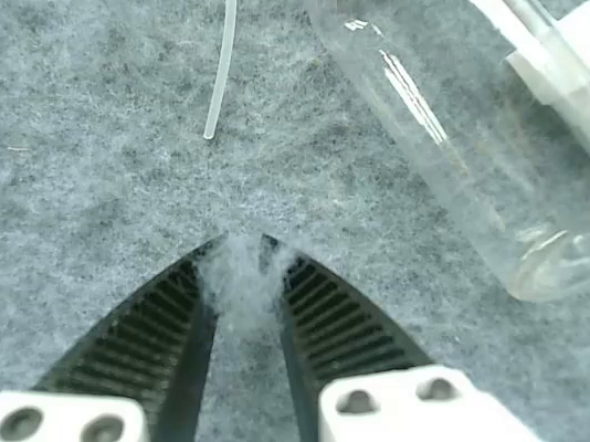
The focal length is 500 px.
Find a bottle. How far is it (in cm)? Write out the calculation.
Position in the image: (418, 13)
Edges: (394, 137), (552, 19)
Apparent size = sqrt((552 - 394)**2 + (137 - 19)**2) = 197 px
Physical size ~ 5.5 cm
Distance = focal length * physical size / apparent size = 500 * 5.5 / 197 = 14.0 cm
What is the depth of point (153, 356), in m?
0.091
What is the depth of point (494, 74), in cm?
13.8
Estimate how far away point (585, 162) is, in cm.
13.4
